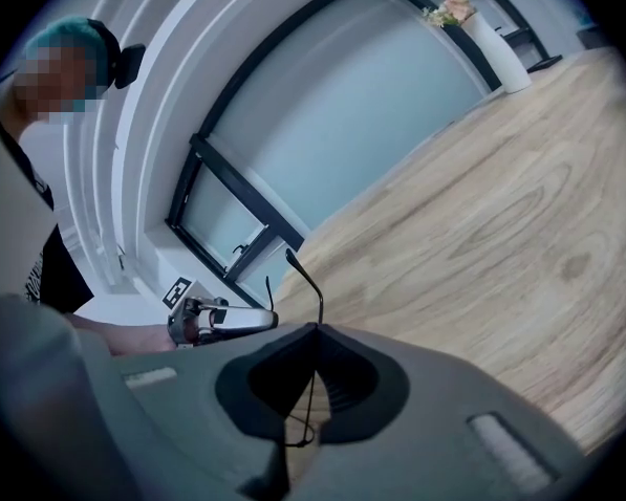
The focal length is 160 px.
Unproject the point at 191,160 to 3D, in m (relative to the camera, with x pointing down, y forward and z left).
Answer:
(-0.709, 0.973, 0.972)

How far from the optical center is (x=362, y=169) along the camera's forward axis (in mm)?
885

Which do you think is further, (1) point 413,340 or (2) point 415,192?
(2) point 415,192

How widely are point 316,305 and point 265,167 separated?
41.42 inches

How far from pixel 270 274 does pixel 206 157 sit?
1093 millimetres

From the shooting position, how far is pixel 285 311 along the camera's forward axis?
0.289m

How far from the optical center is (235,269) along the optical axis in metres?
1.462

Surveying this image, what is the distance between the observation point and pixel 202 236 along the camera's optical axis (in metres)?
1.409

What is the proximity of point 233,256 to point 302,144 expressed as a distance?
3.853 ft

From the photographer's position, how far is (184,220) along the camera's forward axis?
4.432 ft

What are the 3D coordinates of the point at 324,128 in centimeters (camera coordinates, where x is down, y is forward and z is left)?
(-73.4, 80.7, -7.0)

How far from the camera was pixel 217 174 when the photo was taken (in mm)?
966

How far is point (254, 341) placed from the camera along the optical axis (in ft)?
0.234

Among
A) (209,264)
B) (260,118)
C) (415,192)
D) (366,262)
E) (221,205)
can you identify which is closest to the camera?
(366,262)

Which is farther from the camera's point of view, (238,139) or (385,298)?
(238,139)

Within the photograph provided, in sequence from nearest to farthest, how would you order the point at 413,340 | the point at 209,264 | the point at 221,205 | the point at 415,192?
the point at 413,340 → the point at 415,192 → the point at 221,205 → the point at 209,264

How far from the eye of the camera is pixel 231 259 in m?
1.488

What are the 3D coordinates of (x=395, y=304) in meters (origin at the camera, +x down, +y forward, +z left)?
(0.048, 0.128, -0.073)

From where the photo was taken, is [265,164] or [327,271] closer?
[327,271]

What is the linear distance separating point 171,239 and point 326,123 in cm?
173.8

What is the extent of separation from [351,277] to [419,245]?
3.80 inches

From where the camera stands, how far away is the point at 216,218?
1.266 metres

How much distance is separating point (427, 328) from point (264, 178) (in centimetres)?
116.6
